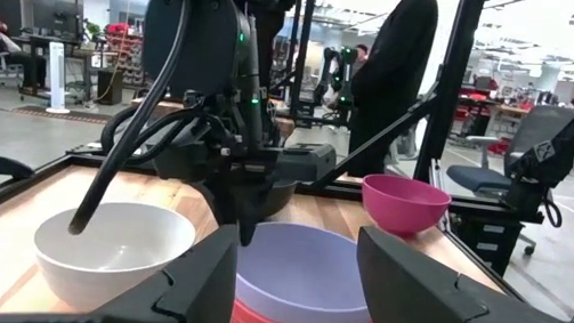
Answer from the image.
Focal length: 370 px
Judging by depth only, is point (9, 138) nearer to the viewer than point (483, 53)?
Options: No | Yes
Yes
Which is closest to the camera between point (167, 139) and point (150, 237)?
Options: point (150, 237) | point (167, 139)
point (167, 139)
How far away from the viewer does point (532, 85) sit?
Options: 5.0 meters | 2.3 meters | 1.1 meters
5.0 meters
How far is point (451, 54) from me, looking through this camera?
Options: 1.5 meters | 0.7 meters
0.7 meters
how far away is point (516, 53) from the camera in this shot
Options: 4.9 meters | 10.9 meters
4.9 meters
